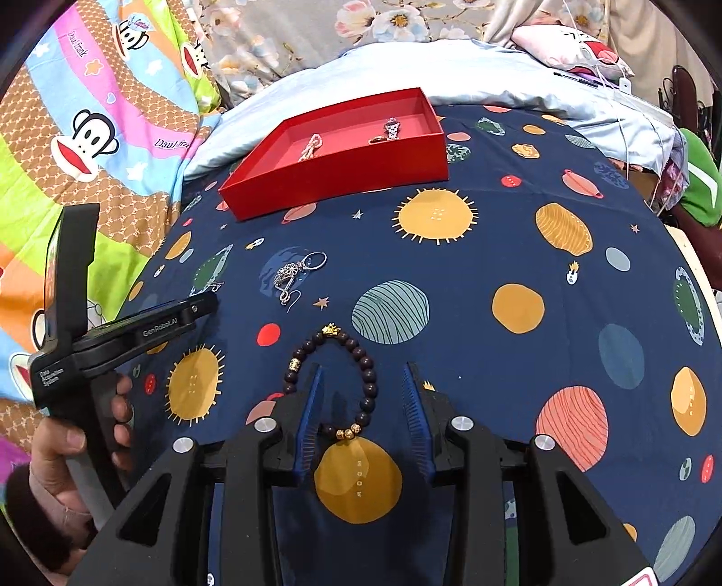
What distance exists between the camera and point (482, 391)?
0.429 feet

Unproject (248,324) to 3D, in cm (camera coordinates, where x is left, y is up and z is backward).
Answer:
(8.8, -1.6, -20.3)

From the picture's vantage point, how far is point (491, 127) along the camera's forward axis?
0.30 m

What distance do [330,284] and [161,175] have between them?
0.57 m

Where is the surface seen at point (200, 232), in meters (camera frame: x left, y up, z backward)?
(0.220, 0.097, -0.326)

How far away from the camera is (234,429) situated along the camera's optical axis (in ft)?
0.51

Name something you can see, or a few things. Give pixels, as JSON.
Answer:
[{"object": "dark beaded bracelet", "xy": [334, 388]}]

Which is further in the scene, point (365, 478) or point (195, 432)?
point (195, 432)

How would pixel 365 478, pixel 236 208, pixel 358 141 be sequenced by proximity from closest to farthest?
1. pixel 365 478
2. pixel 236 208
3. pixel 358 141

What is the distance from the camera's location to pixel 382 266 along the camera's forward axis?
199mm

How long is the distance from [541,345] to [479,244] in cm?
8.6

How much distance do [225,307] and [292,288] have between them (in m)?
0.07

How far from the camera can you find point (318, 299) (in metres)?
0.20

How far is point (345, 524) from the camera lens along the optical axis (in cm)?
10.7

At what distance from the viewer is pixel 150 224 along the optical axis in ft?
1.38

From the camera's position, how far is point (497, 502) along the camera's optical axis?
0.152ft

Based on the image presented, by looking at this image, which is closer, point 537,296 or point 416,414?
point 416,414

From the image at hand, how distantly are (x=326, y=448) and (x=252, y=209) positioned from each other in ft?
0.85
